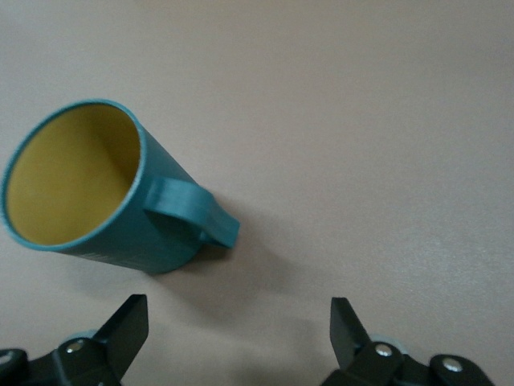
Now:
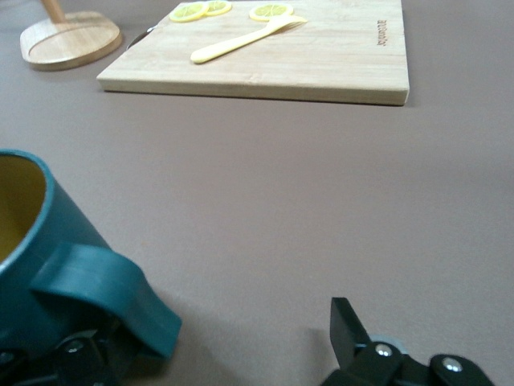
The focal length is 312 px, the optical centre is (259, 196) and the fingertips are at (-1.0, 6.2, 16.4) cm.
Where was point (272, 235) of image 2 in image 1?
[302, 133]
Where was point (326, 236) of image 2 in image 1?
[348, 131]
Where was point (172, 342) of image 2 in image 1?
[234, 238]
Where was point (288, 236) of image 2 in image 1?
[315, 133]
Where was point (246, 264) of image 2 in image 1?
[281, 158]
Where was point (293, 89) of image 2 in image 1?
out of view
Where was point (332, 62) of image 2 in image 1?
out of view
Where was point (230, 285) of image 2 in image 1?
[269, 176]
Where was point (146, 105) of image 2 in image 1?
[173, 9]
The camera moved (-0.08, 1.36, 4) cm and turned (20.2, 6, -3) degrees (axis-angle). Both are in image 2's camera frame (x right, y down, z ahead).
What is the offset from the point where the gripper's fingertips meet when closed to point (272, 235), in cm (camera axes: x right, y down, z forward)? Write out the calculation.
Same point in image 1: (302, 133)
Lens distortion: small
Without the rotation = (302, 133) rotated by (-20.2, -6, 3) degrees = (269, 246)
Disparity in y = 246 − 235 = 11 px
Pixels from centre = 246 − 196 = 50 px
Depth = (focal length × move down − pixels from centre × move ahead) / disparity = (312 × 1.36 − 50 × 4) / 11 = (424.32 − 200) / 11 = 224.32 / 11 = 20.4 cm
Right of the camera = (x − centre x) × depth / focal length = (272 − 259) × 20.4 / 312 = 0.8 cm
Down from the camera = (y − centre y) × depth / focal length = (235 − 196) × 20.4 / 312 = 2.5 cm
From the fingertips = (right, down, depth) − fingertips = (0.8, 2.5, 20.4) − (-1.0, 6.2, 16.4) = (1.8, -3.7, 4.0) cm
Between the fingers? no
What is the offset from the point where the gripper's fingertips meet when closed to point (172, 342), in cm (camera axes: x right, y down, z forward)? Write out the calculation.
Same point in image 1: (234, 238)
Lens distortion: small
Without the rotation = (234, 238) rotated by (-20.2, -6, 3) degrees = (190, 360)
Disparity in x = 190 − 172 = 18 px
Pixels from centre = 190 − 259 = -69 px
Depth = (focal length × move right − pixels from centre × move ahead) / disparity = (312 × (-0.08) − (-69) × 4) / 18 = (-24.96 − (-276)) / 18 = 251.04 / 18 = 13.9 cm
Right of the camera = (x − centre x) × depth / focal length = (172 − 259) × 13.9 / 312 = -3.9 cm
Down from the camera = (y − centre y) × depth / focal length = (342 − 196) × 13.9 / 312 = 6.5 cm
From the fingertips = (right, down, depth) − fingertips = (-3.9, 6.5, 13.9) − (-1.0, 6.2, 16.4) = (-2.9, 0.3, -2.5) cm
Between the fingers? maybe
